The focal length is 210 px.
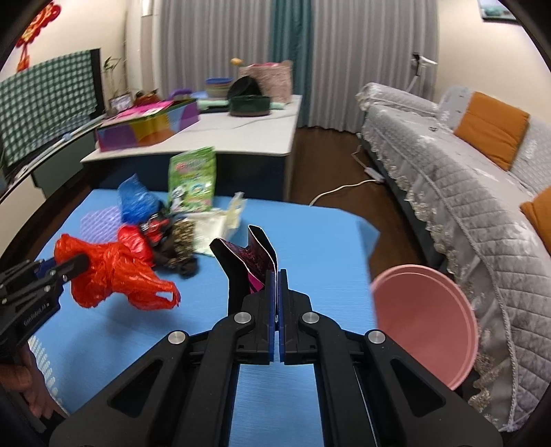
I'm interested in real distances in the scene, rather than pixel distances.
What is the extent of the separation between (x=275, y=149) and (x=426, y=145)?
0.674m

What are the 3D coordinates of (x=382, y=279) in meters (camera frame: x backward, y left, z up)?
(-0.318, -0.180, -0.091)

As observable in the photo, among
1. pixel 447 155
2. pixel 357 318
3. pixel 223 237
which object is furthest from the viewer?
pixel 447 155

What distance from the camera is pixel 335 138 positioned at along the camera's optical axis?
1808mm

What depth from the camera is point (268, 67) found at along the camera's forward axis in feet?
2.258

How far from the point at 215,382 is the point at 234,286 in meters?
0.085

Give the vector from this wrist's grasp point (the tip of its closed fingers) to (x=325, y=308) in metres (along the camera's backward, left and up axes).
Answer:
(-0.114, -0.061, -0.066)

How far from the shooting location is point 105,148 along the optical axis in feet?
1.344

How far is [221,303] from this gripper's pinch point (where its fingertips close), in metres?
0.147

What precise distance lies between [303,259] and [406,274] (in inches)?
8.28

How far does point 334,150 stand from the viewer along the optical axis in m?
1.536

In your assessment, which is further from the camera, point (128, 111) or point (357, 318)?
point (128, 111)

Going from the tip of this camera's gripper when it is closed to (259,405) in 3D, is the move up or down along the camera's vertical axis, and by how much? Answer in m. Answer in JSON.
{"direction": "down", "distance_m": 0.143}

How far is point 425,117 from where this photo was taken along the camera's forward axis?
1.239 metres

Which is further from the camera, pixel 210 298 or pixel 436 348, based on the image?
pixel 436 348

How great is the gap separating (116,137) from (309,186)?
905 mm

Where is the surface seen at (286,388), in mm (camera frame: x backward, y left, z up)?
(-169, -11, -167)

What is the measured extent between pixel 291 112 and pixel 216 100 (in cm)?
31.9

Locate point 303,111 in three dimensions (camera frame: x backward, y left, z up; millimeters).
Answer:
(-1901, -287, 1155)

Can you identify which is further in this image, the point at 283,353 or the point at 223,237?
the point at 223,237

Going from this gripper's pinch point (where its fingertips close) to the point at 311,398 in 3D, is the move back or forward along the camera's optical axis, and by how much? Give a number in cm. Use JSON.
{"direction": "forward", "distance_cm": 3.0}

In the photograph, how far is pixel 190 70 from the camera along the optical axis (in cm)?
167.5

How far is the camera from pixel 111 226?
28.5cm

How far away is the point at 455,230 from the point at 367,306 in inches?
18.96

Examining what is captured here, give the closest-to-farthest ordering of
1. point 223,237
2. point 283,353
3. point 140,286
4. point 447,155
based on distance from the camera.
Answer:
1. point 283,353
2. point 140,286
3. point 223,237
4. point 447,155

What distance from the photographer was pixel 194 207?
34.3 centimetres

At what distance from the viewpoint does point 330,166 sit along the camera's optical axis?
1300mm
